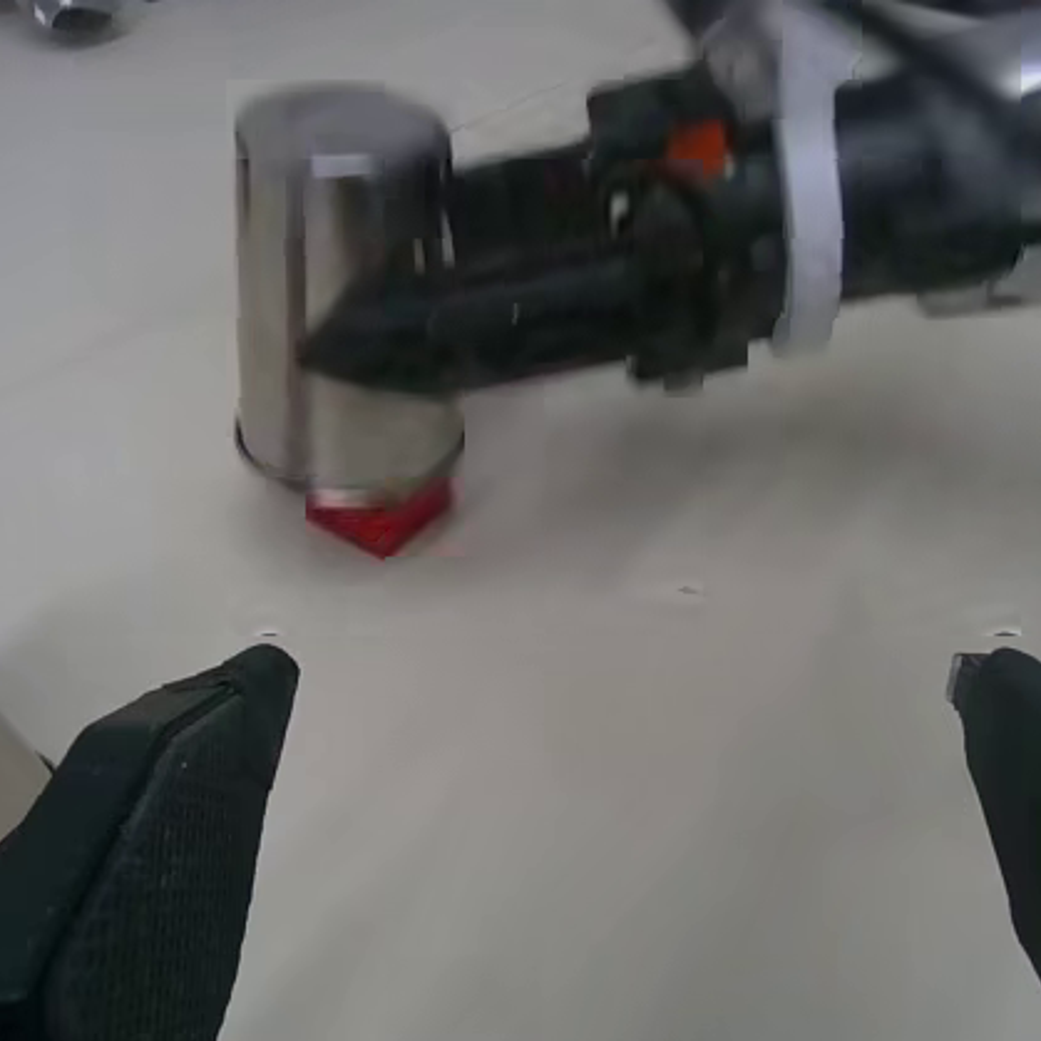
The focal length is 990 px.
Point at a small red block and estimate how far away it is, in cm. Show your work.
Pixel: (371, 520)
Edge pixels: (323, 528), (448, 511)
Apparent size = √((448 - 323)² + (528 - 511)²) = 126 px
Real size ≈ 3.7 cm
Depth = focal length · real size / apparent size = 990 · 3.7 / 126 = 29.1 cm
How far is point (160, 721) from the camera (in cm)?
7.7
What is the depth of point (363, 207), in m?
0.215
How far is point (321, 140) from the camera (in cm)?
21.4
